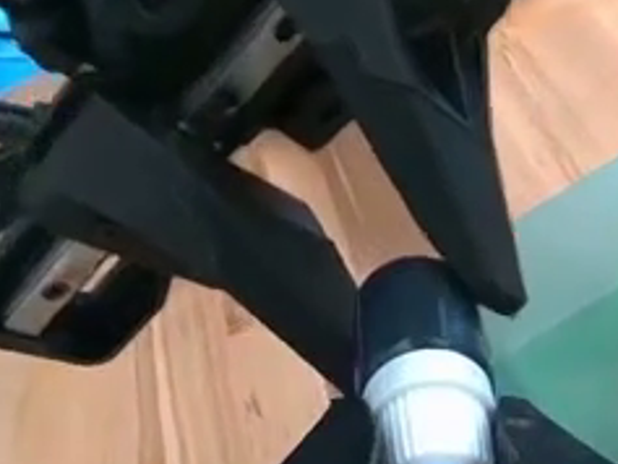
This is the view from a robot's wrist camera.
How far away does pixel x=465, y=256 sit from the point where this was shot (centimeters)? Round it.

12 cm

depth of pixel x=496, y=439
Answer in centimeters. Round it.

9 cm

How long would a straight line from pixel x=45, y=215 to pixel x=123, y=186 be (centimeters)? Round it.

2 cm

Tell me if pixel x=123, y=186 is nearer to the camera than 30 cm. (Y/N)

Y

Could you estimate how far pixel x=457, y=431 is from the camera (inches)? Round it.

4 in

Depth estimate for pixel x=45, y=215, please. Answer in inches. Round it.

7 in

